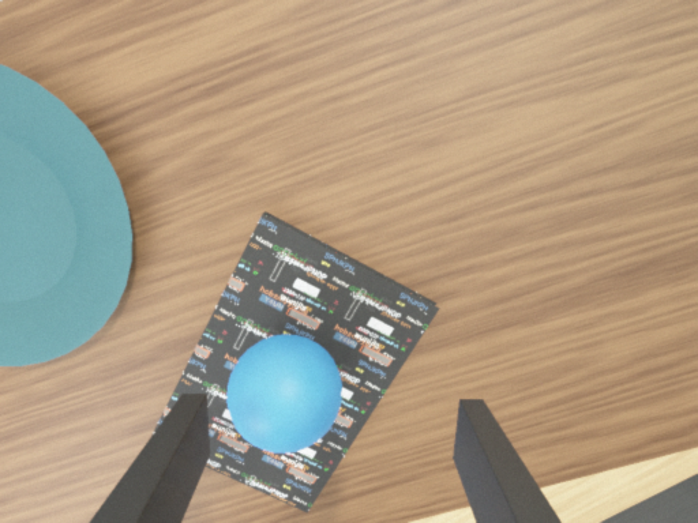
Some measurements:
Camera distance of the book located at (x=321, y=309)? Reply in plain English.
The range from the camera to the book located at (x=321, y=309) is 0.276 m.
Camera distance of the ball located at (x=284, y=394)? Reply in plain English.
The range from the camera to the ball located at (x=284, y=394) is 0.221 m.
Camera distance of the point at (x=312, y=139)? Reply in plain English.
The range from the camera to the point at (x=312, y=139) is 0.259 m.
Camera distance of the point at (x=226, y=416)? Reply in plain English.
The range from the camera to the point at (x=226, y=416) is 0.297 m.
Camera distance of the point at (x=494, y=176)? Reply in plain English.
The range from the camera to the point at (x=494, y=176) is 0.263 m.
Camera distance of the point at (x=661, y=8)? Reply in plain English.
The range from the camera to the point at (x=661, y=8) is 0.238 m.
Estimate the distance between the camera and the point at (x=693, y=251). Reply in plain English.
The distance between the lens and the point at (x=693, y=251) is 0.273 m.
